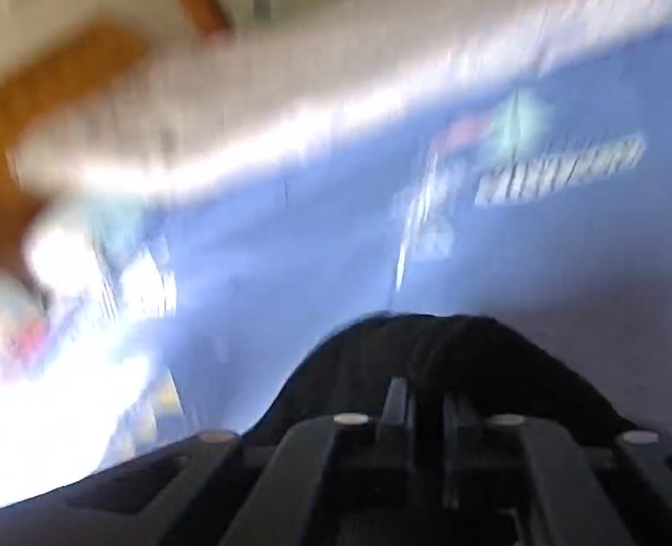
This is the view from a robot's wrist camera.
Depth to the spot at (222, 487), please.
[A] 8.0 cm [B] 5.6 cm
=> [A] 8.0 cm
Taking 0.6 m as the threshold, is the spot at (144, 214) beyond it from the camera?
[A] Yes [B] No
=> [A] Yes
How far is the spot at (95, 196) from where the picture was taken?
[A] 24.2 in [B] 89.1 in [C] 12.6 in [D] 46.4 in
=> [D] 46.4 in
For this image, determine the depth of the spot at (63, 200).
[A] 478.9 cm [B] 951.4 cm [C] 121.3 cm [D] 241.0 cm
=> [C] 121.3 cm
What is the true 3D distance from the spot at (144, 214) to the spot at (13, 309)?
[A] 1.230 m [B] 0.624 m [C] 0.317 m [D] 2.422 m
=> [C] 0.317 m
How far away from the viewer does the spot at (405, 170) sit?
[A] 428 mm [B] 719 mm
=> [B] 719 mm
